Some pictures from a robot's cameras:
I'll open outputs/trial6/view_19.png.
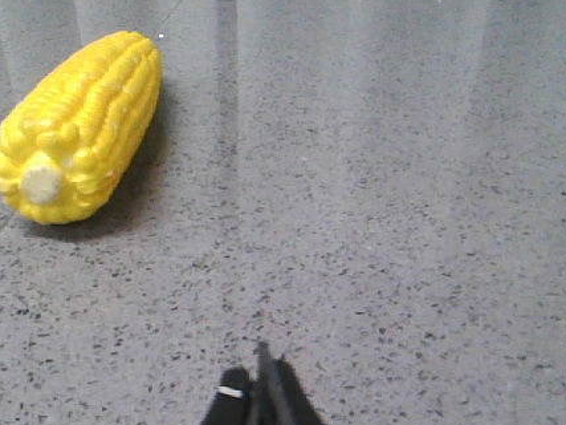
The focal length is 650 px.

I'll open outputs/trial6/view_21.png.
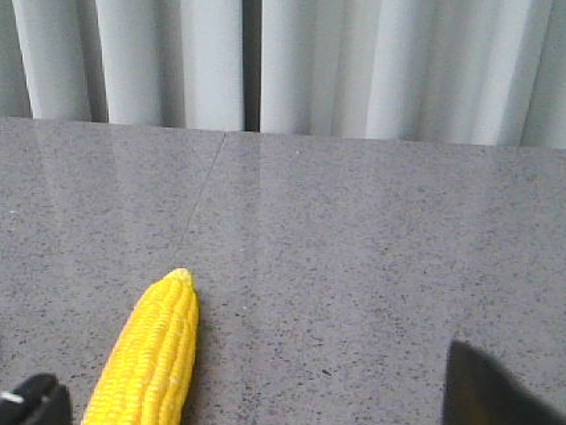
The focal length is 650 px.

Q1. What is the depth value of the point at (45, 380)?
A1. 105 mm

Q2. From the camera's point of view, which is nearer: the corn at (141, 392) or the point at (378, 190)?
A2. The corn at (141, 392)

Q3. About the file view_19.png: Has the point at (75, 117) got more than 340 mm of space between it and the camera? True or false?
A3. False

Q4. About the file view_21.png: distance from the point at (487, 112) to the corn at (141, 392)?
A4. 510 mm

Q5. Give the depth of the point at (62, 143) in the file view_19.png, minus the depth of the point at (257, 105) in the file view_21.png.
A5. -498 mm

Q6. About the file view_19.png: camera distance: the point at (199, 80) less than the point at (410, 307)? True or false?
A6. False

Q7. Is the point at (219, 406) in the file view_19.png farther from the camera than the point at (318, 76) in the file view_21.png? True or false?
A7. False

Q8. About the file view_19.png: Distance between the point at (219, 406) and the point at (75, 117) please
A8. 175 mm

